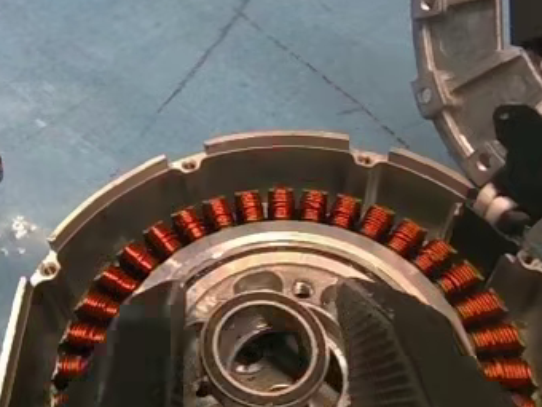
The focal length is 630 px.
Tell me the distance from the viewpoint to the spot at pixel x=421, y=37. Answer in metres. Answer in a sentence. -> The camera sees the spot at pixel x=421, y=37 at a depth of 0.125m.
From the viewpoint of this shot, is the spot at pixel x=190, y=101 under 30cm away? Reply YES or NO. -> YES.
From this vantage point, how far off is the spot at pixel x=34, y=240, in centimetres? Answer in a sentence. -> Seen from the camera, the spot at pixel x=34, y=240 lies at a depth of 15.1cm.
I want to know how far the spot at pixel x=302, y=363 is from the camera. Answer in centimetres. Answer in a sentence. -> The distance from the camera to the spot at pixel x=302, y=363 is 10.1cm.
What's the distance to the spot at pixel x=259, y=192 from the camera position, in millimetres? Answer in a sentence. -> The z-distance from the camera to the spot at pixel x=259, y=192 is 130mm.
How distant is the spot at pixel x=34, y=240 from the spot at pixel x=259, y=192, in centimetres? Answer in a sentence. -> Going straight from the spot at pixel x=259, y=192 to the spot at pixel x=34, y=240 covers 6.1cm.
